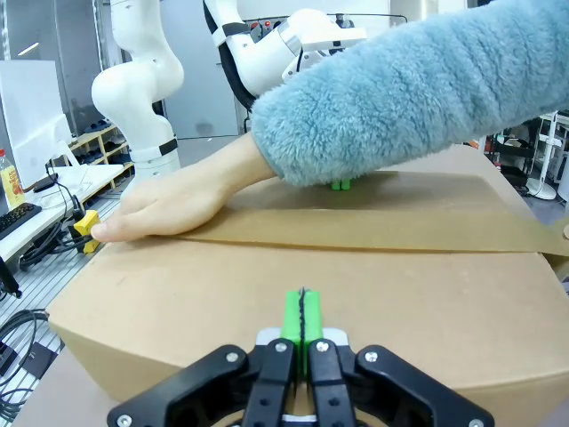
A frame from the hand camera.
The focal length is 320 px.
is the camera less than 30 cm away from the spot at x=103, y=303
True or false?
True

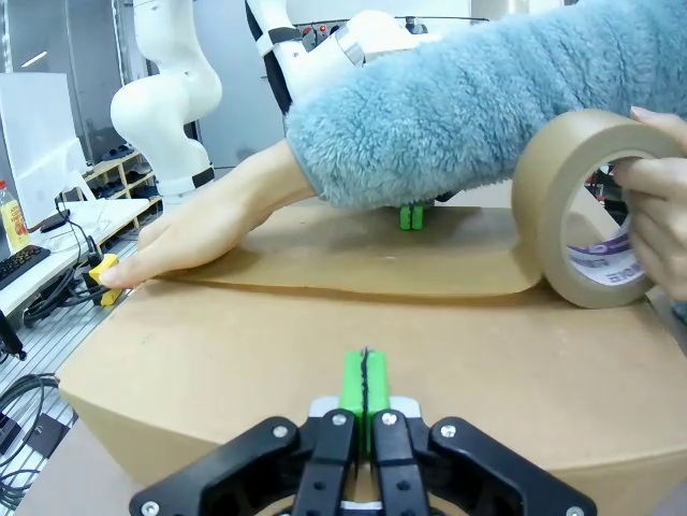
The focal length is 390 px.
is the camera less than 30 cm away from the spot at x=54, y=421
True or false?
False

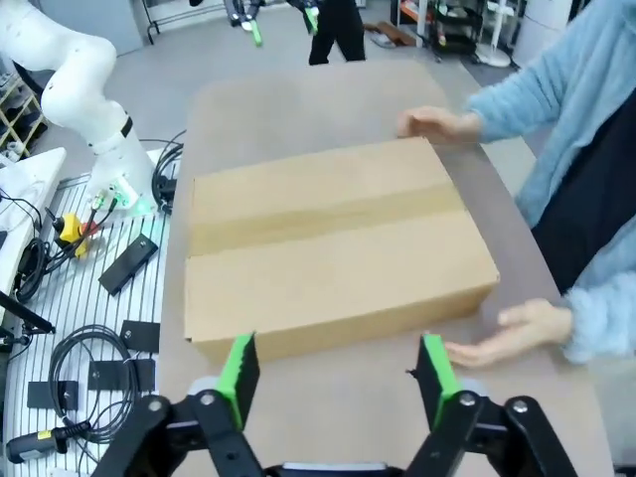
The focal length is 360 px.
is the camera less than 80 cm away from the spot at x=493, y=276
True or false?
True

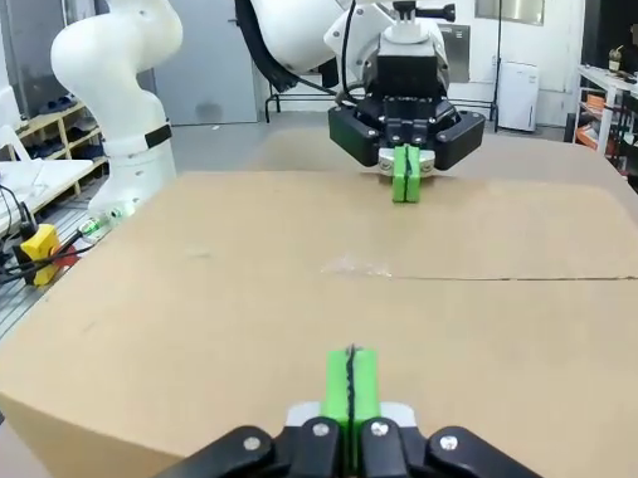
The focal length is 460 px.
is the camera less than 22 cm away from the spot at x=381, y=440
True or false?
True

